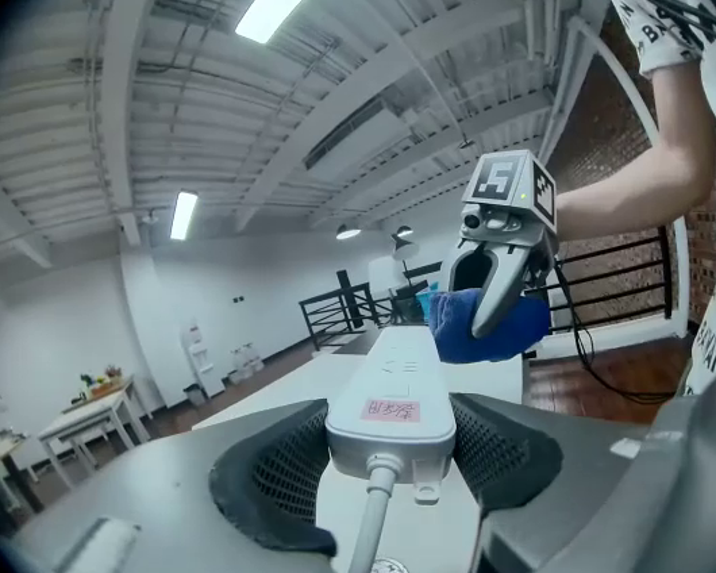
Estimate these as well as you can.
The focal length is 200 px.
depth of the cloth at (514, 329)	17.3 centimetres
pixel of the strip	(396, 400)
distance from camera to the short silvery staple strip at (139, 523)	Can't see any short silvery staple strip
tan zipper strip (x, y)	Tan zipper strip not visible
